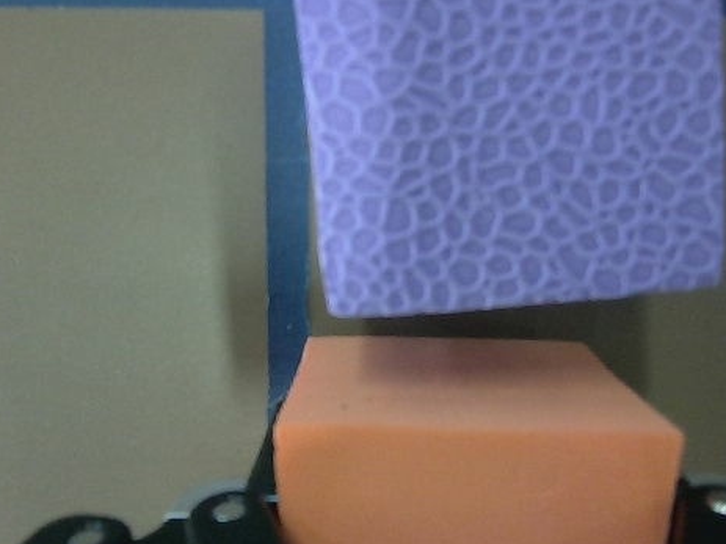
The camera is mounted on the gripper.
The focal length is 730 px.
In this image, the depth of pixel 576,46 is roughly 99 millimeters.
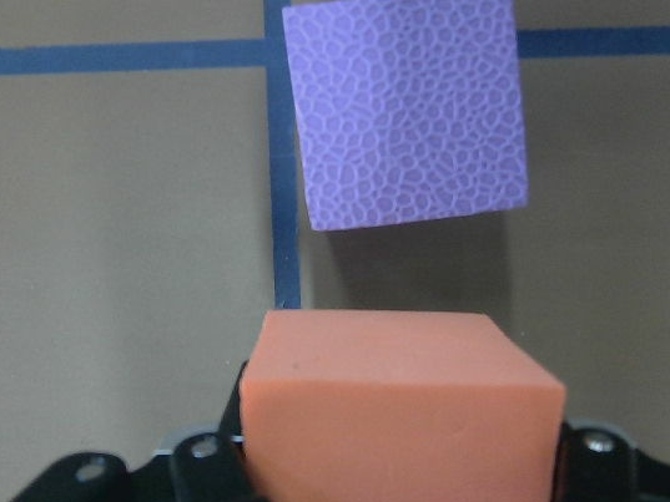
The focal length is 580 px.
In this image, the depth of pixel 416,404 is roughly 113 millimeters.
